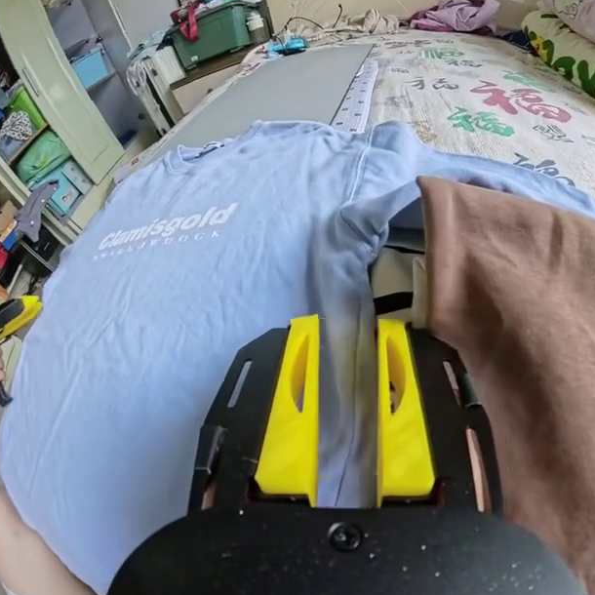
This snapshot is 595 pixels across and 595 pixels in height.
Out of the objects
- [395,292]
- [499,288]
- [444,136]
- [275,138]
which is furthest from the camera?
[275,138]

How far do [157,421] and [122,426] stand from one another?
2.90 inches

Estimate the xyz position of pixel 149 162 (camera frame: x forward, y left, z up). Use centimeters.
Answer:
(92.3, 57.7, 51.4)

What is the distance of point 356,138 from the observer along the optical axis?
1.694 feet

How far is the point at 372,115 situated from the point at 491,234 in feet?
2.00

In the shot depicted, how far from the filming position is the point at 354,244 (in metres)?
0.32

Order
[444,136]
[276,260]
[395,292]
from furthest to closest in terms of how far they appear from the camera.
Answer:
[444,136] → [276,260] → [395,292]

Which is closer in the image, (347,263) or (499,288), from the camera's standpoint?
(499,288)

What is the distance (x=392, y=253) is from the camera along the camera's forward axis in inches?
13.17

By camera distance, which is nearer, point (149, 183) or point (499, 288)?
point (499, 288)

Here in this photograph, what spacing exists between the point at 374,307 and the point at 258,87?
1293mm

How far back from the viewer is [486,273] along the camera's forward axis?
0.17 m

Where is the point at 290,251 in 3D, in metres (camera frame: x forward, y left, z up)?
(0.396, 0.011, 0.067)

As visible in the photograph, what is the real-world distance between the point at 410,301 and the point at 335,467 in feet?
0.63

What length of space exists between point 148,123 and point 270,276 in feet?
14.51

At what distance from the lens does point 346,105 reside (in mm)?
687

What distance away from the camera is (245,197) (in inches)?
20.23

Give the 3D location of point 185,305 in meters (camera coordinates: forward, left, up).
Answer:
(0.403, 0.170, -0.010)

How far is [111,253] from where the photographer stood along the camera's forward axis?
595 mm

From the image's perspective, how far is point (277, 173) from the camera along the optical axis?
53.0 centimetres

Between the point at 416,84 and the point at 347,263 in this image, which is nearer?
the point at 347,263

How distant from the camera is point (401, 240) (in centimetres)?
34.2

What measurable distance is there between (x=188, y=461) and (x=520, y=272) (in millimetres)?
384
